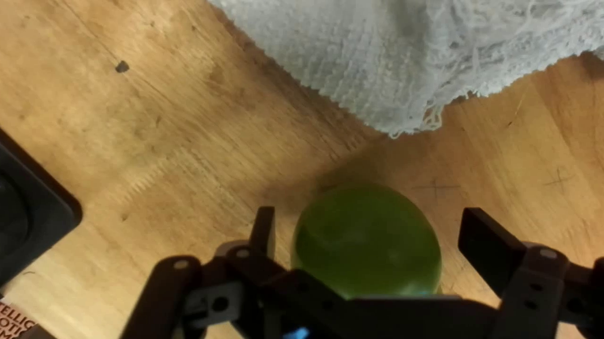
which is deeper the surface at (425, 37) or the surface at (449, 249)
The surface at (449, 249)

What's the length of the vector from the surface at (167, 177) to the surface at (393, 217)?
11.3 cm

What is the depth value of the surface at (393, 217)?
14.1 cm

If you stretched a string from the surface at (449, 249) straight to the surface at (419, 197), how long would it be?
3.8 cm

